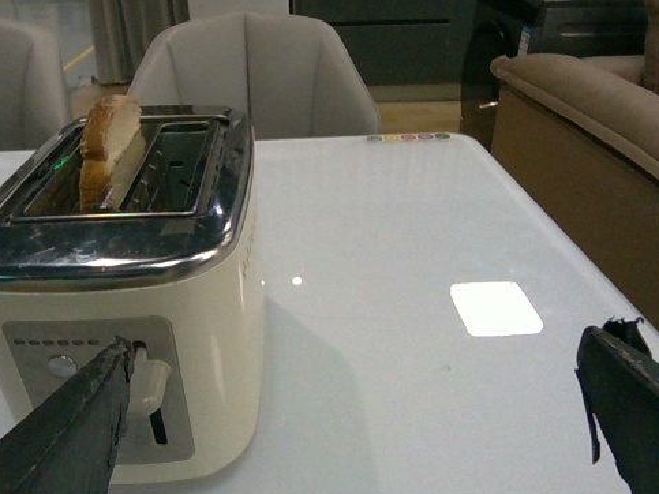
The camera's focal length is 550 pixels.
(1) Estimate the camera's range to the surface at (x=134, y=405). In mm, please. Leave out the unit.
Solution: 250
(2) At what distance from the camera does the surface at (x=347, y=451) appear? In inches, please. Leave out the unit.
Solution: 15.7
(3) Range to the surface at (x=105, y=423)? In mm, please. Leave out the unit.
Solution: 87
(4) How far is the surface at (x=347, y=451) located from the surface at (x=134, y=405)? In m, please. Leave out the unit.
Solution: 0.194
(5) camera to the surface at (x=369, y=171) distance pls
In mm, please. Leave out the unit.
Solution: 791
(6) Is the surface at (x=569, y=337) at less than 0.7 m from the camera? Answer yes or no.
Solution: Yes
